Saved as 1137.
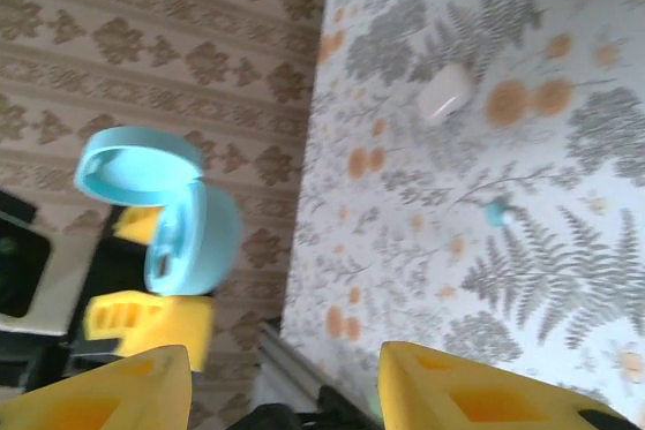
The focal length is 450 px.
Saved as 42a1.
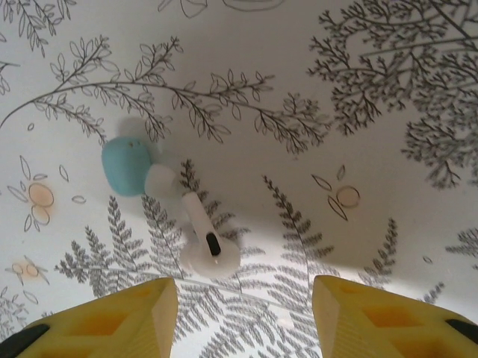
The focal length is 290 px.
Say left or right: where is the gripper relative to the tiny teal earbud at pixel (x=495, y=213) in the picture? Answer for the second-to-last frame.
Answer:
left
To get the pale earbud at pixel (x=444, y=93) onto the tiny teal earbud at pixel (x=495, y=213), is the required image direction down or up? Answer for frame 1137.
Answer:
down
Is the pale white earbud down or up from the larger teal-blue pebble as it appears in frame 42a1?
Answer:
down
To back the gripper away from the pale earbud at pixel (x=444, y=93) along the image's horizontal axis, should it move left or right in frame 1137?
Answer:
left
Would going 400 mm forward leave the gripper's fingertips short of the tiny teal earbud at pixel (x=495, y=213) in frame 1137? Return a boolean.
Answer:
false
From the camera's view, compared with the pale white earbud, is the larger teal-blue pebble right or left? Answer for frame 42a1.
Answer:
left
